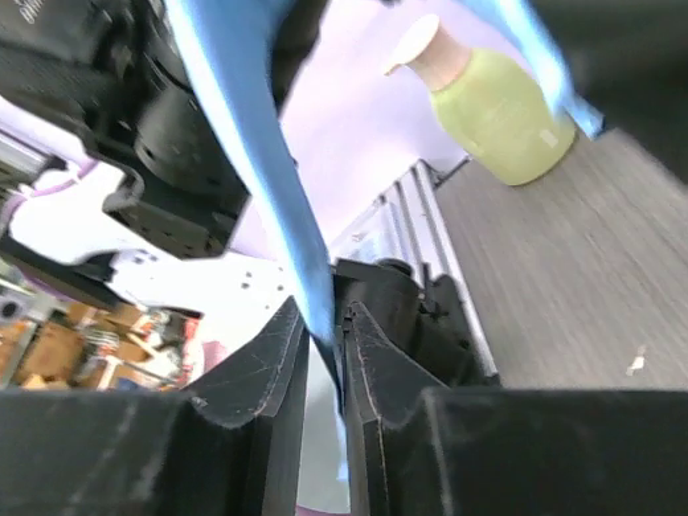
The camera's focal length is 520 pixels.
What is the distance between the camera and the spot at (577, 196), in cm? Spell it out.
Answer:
forty-five centimetres
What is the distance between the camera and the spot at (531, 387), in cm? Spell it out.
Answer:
forty-two centimetres
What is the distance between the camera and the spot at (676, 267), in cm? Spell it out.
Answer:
thirty-six centimetres
